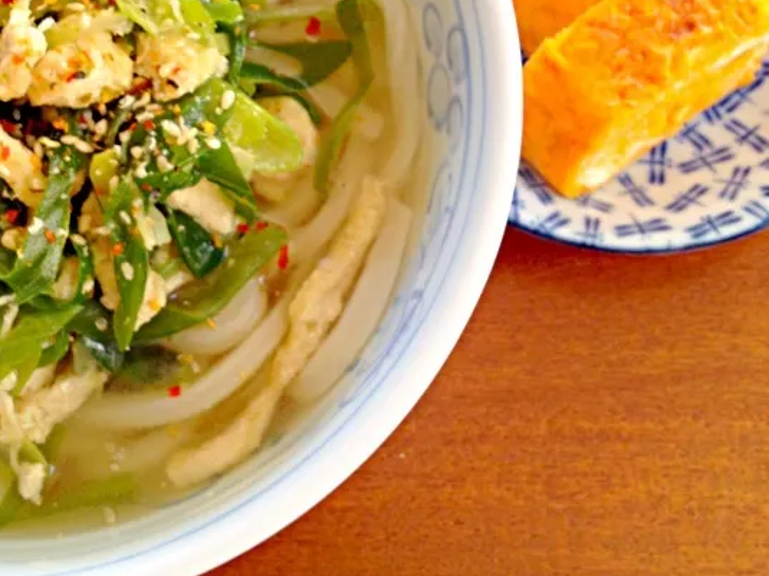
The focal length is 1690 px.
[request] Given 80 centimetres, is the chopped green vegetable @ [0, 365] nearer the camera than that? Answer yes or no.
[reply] Yes
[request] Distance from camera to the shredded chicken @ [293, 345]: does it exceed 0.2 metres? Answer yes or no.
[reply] Yes
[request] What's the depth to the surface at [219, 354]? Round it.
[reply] 37 centimetres
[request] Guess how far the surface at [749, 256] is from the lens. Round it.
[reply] 40 centimetres
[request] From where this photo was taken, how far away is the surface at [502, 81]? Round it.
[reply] 32 centimetres
